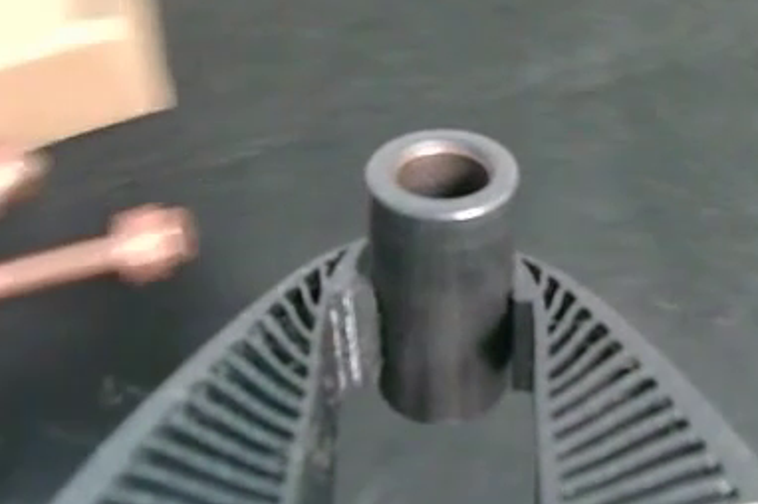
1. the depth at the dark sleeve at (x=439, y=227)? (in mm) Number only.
114
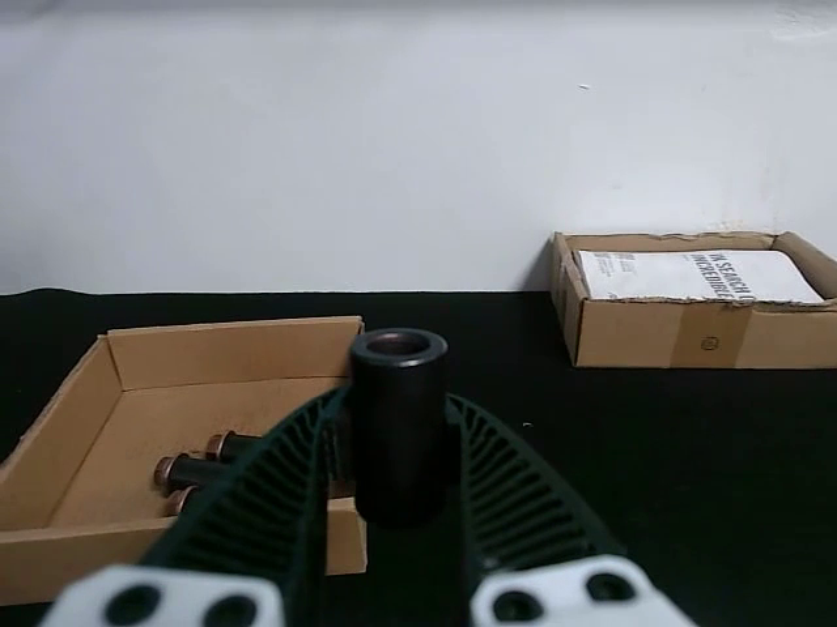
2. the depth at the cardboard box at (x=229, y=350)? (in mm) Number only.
367
